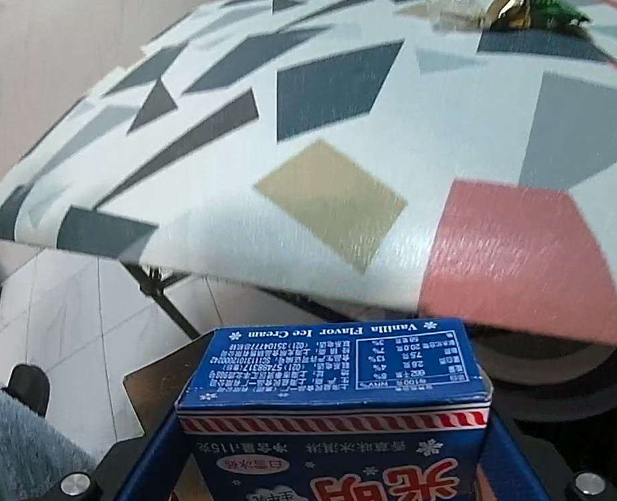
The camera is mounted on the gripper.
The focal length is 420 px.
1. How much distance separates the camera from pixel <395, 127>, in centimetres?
It's about 22.7 centimetres away.
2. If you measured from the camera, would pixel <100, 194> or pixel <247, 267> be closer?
Pixel <247, 267> is closer to the camera.
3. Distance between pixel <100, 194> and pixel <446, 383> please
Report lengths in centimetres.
roughly 27.9 centimetres
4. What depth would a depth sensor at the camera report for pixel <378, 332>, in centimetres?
Around 12.3 centimetres.
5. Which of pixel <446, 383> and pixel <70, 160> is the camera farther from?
Pixel <70, 160> is more distant.
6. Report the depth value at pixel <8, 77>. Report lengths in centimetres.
Somewhere near 90.0 centimetres.
